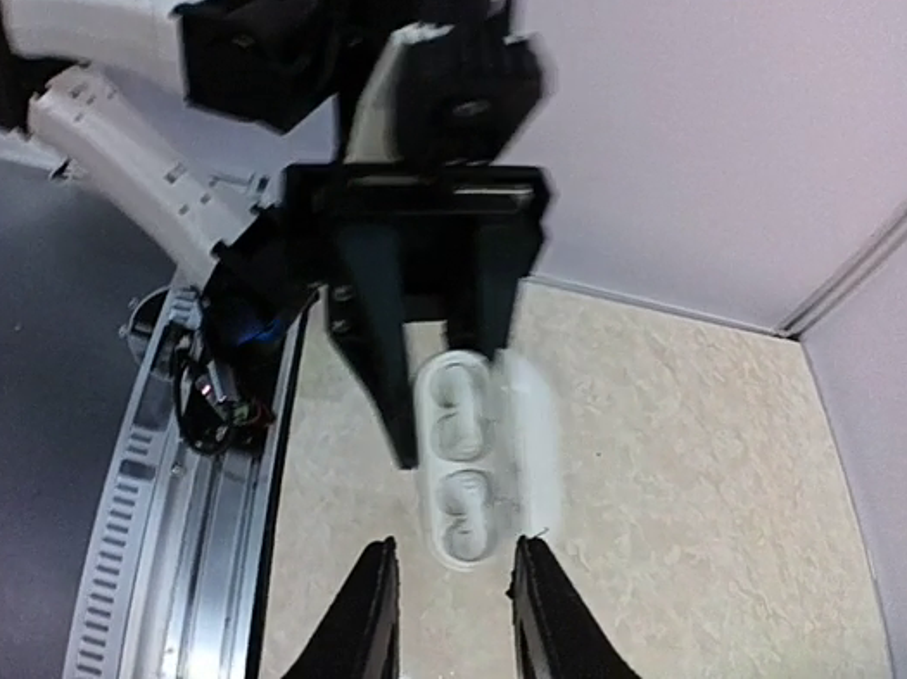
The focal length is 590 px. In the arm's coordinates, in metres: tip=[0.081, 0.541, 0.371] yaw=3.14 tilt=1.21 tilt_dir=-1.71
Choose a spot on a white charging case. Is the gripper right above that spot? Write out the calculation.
White charging case: at (486, 418)
Where the gripper would land: (294, 668)
Error right in the image ~ 0.023 m
Error up in the image ~ 0.053 m
Image right, in the arm's axes = (cos(yaw), sin(yaw)) = (cos(3.14), sin(3.14)) = (-1.000, 0.002)
Image up, in the arm's axes = (-sin(yaw), cos(yaw)) = (-0.002, -1.000)
Move = error right * image right + error up * image up = 0.023 * (-1.000, 0.002) + 0.053 * (-0.002, -1.000) = (-0.023, -0.053) m
Goal = tip + move = (0.081, 0.541) + (-0.023, -0.053) = (0.058, 0.488) m
Distance to move = sqrt((-0.023)**2 + (-0.053)**2) = 0.058 m
Lined up (within 0.02 m)? 0.058 >= 0.02, so no
